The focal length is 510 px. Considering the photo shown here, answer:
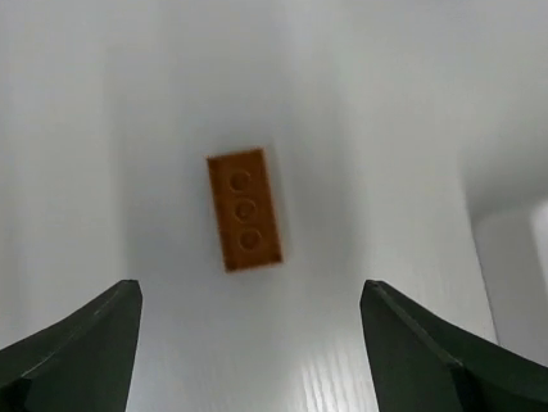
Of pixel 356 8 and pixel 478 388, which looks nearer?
pixel 478 388

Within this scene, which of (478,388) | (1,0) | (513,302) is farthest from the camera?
(1,0)

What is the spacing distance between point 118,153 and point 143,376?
0.125 meters

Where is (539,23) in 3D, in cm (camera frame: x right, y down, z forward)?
(14.8, -10.2, 28.8)

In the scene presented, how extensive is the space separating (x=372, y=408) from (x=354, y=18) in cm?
21.6

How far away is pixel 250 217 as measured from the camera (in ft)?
0.886

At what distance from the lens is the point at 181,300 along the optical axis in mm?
275

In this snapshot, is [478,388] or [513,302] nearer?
[478,388]

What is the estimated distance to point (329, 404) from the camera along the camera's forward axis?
0.269 metres

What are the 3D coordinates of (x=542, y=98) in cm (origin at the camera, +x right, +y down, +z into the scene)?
(14.8, -5.9, 28.3)

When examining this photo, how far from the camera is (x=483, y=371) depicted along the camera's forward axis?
0.083m

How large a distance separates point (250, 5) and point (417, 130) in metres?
0.118

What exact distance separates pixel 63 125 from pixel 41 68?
0.120 ft

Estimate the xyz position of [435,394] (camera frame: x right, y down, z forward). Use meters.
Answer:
(0.030, 0.035, 0.094)

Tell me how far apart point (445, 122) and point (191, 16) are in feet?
0.511

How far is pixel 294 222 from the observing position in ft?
0.915

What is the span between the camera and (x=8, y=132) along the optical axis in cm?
28.7

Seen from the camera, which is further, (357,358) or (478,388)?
(357,358)

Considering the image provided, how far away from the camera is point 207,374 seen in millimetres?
271

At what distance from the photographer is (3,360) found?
88 millimetres

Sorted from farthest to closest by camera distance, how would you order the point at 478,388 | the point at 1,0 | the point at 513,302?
the point at 1,0 → the point at 513,302 → the point at 478,388

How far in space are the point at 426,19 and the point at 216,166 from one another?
0.474 ft

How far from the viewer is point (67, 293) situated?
277 millimetres
